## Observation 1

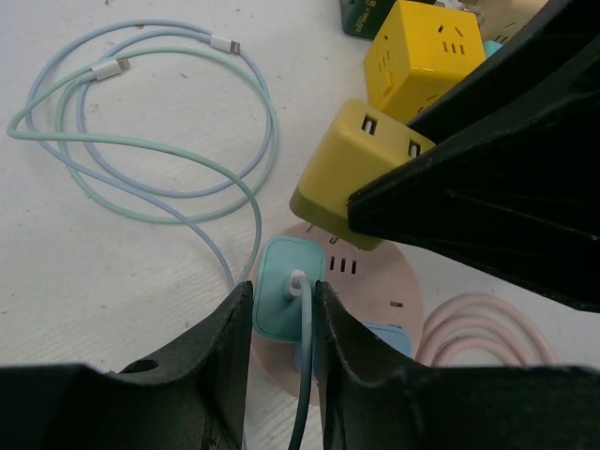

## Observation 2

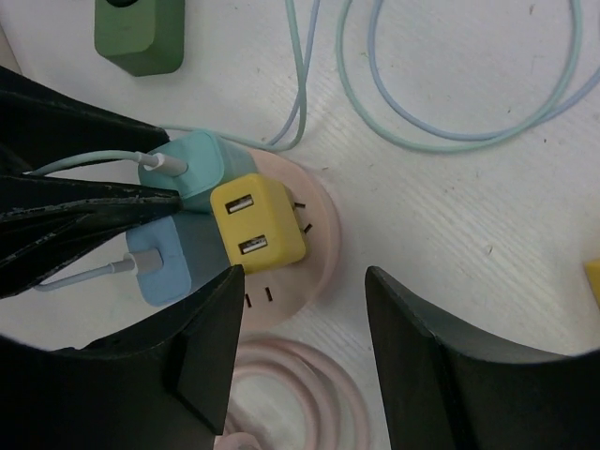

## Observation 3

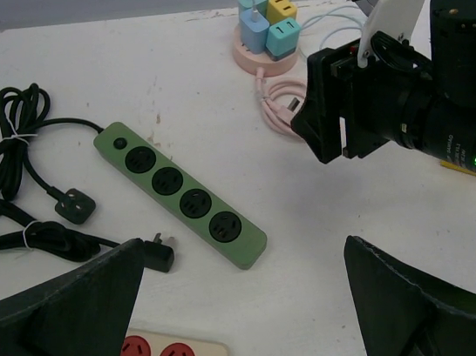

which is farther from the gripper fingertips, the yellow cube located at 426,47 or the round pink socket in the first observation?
yellow cube
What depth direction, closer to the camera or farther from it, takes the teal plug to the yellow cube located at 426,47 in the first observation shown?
farther
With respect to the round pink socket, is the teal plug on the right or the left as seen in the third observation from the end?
left
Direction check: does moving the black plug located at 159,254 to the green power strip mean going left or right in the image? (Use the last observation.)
right
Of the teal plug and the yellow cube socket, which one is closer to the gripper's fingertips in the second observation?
yellow cube socket
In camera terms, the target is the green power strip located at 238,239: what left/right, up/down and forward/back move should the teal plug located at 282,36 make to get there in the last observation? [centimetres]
left 5; down 26; back 6
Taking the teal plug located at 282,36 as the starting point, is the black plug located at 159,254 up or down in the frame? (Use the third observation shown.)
down
